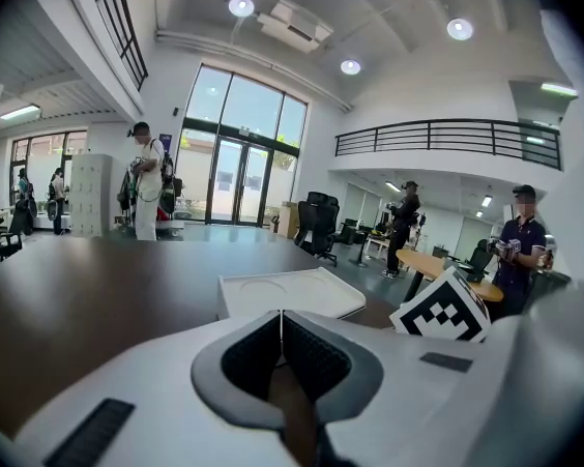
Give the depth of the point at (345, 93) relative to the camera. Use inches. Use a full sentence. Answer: The point at (345, 93) has a depth from the camera of 163.0 inches.
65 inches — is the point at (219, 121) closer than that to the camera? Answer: No
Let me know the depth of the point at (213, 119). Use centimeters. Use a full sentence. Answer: The depth of the point at (213, 119) is 345.1 centimeters.
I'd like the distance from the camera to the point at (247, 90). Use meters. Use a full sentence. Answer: The point at (247, 90) has a depth from the camera of 3.514 meters.
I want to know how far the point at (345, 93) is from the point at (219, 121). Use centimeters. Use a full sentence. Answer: The segment joining the point at (345, 93) and the point at (219, 121) has a length of 421.4 centimeters.
